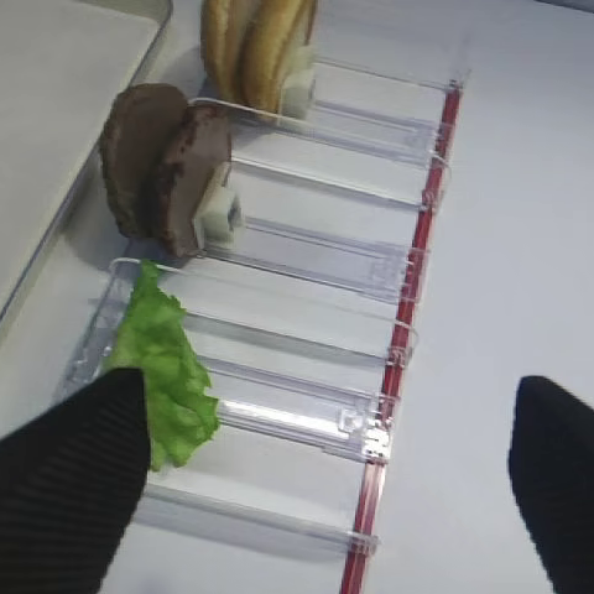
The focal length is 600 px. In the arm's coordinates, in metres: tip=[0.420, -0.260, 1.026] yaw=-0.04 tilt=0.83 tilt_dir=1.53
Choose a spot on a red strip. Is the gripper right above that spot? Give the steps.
Red strip: at (391, 384)
Where the gripper would land: (333, 509)
Offset right in the image ≈ 0.034 m
Offset up in the image ≈ 0.070 m
Image right, in the arm's axes = (cos(yaw), sin(yaw)) = (cos(-0.04), sin(-0.04)) = (0.999, -0.040)
Image up, in the arm's axes = (-sin(yaw), cos(yaw)) = (0.040, 0.999)
Move = offset right × image right + offset up × image up = 0.034 × (0.999, -0.040) + 0.070 × (0.040, 0.999) = (0.037, 0.069) m
Target = tip + move = (0.420, -0.260) + (0.037, 0.069) = (0.457, -0.191) m
Length of the move = √(0.037² + 0.069²) = 0.078 m
Lined up (within 0.02 m)? 0.078 ≥ 0.02, so no
